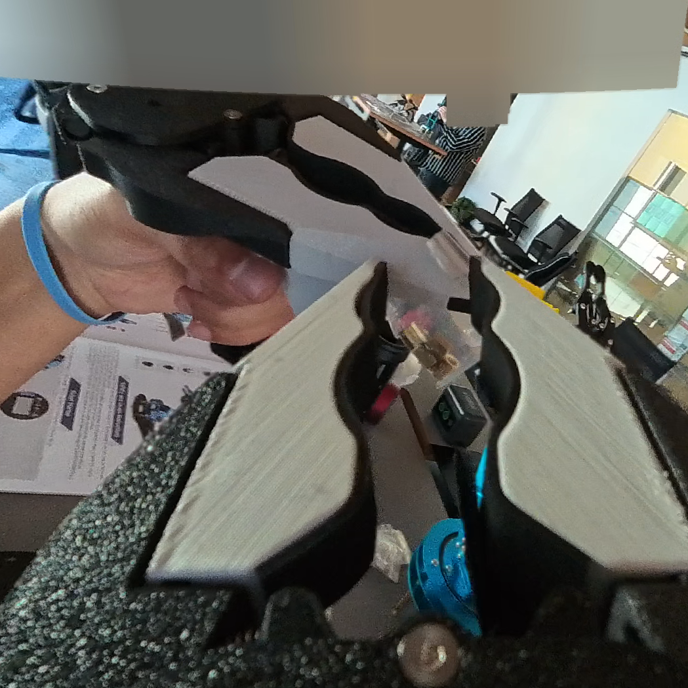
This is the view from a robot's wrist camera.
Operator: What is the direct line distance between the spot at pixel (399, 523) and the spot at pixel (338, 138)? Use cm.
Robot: 50.2 cm
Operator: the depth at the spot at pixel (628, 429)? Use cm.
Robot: 7.6 cm
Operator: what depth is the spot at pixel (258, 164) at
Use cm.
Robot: 17.6 cm
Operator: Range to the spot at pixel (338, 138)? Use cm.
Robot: 19.0 cm
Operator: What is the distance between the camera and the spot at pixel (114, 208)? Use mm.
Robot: 211 mm
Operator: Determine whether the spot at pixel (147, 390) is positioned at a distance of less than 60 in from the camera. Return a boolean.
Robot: true
